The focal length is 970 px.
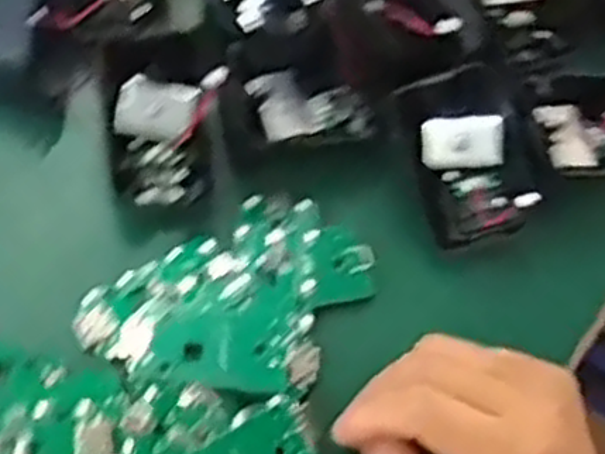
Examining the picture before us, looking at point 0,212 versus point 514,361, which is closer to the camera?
point 514,361

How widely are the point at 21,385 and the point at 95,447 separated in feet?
0.12

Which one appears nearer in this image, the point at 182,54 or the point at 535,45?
the point at 182,54

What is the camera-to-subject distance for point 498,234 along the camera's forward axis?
0.41 metres

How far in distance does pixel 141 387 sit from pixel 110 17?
0.16 meters

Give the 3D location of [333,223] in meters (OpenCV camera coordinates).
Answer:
(0.013, -0.001, 0.404)

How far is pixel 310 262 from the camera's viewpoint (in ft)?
1.30

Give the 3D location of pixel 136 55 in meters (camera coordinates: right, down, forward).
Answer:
(-0.066, -0.067, 0.384)

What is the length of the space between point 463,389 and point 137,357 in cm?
12.0

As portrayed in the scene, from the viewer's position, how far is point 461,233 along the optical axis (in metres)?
0.41

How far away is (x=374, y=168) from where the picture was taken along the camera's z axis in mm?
400

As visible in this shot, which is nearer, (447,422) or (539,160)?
(447,422)

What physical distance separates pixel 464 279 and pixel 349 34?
110 millimetres

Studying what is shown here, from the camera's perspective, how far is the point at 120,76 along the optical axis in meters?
0.39

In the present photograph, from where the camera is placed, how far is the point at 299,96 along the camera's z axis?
406 millimetres

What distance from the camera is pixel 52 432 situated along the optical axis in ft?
1.16

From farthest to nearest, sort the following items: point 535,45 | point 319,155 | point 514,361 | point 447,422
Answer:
point 535,45 → point 319,155 → point 514,361 → point 447,422

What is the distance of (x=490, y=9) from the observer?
43.7cm

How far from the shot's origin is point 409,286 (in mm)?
403

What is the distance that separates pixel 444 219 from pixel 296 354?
86mm

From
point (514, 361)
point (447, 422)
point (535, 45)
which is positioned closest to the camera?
point (447, 422)

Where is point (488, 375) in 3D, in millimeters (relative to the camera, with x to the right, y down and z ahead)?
(65, 53, 347)
